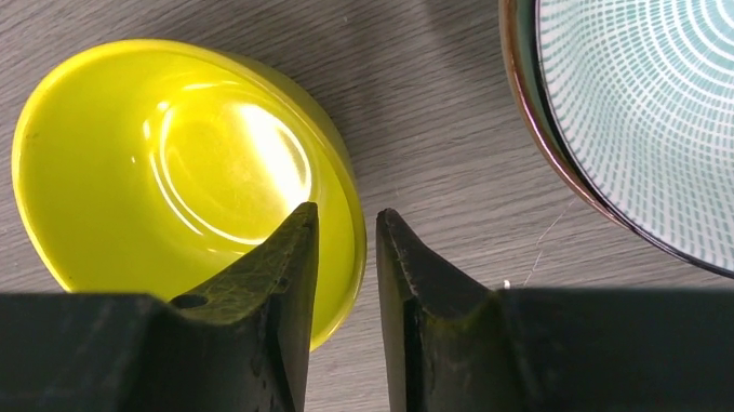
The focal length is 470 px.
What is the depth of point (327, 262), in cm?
16.1
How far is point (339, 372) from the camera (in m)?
0.224
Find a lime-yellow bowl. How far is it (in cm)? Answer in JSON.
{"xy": [173, 167], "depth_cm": 17.9}
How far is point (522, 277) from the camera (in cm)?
18.5
